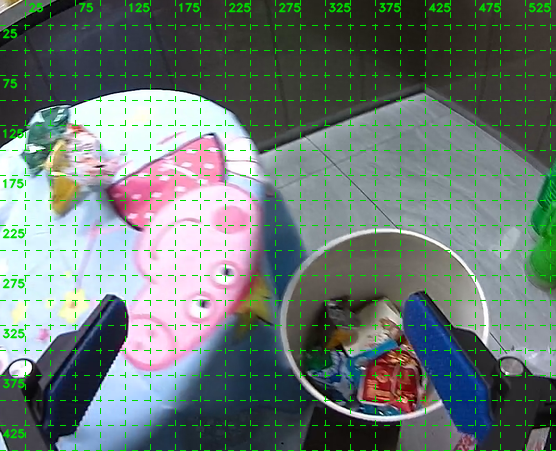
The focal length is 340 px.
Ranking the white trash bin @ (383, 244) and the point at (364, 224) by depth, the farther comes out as the point at (364, 224).
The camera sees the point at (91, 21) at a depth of 67 centimeters.
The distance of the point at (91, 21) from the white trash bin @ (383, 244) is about 87 centimeters.
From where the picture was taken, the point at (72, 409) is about 7 centimeters away.
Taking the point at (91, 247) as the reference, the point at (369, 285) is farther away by 15 centimeters.
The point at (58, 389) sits 6 centimeters from the camera.
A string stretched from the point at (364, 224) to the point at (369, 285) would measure 57 centimeters.
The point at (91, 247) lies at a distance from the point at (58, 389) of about 23 centimeters.
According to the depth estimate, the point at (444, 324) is 9 centimeters from the camera.
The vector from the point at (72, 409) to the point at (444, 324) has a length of 10 centimeters.
